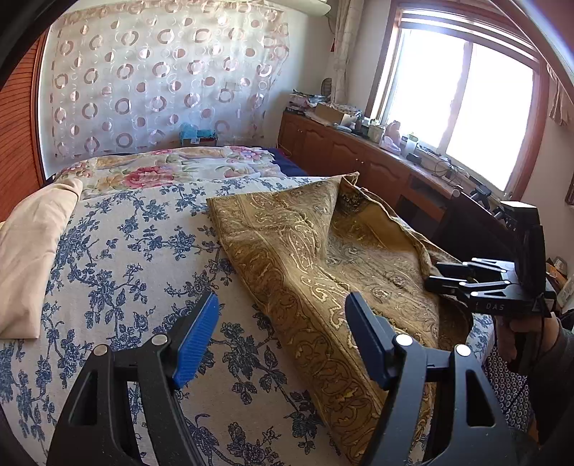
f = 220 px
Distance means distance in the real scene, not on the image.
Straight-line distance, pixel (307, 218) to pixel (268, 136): 2.0 metres.
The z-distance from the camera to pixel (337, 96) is 1.7 metres.
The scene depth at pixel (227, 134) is 1.8 metres.
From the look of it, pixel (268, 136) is 2.0 metres from the camera.
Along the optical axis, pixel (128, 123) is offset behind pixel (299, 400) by 1.1 metres.
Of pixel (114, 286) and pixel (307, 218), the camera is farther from pixel (307, 218).
